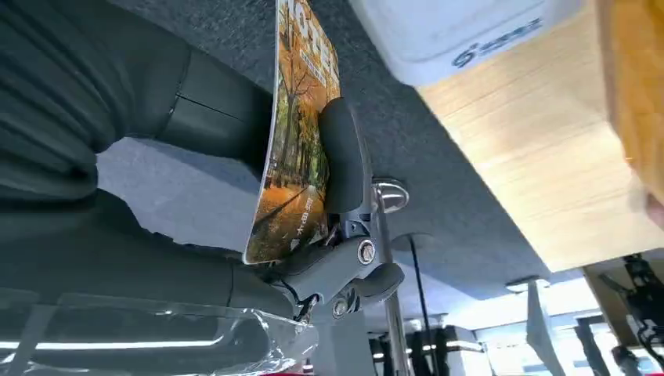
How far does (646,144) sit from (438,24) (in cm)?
13.8

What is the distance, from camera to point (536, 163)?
0.893ft

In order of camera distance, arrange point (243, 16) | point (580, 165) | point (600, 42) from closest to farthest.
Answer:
1. point (600, 42)
2. point (580, 165)
3. point (243, 16)

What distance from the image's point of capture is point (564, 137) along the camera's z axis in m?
0.247

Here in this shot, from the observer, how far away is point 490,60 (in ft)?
0.624

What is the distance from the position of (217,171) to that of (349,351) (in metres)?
0.904

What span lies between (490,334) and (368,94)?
500.0cm

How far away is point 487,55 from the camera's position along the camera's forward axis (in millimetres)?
154

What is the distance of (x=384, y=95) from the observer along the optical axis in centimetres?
117.2

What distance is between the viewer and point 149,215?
5.724 feet

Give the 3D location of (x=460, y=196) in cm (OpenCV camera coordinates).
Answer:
(66.4, 3.2, 176.8)

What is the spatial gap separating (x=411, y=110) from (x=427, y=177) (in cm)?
46.4

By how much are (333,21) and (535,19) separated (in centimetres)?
89.4

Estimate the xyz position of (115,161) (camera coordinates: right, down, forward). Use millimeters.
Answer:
(-884, -115, 1365)

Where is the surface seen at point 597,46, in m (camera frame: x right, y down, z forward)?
(0.146, -0.079, 0.185)

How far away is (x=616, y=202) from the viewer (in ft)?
1.101

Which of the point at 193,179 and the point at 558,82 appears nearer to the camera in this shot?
the point at 558,82

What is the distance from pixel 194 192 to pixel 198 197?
5.2 cm

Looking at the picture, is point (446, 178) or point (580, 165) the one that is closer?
point (580, 165)

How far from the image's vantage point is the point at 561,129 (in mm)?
240

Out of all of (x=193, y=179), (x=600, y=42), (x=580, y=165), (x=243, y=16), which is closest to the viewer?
(x=600, y=42)

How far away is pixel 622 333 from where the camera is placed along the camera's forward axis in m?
1.738

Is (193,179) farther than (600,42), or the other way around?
(193,179)
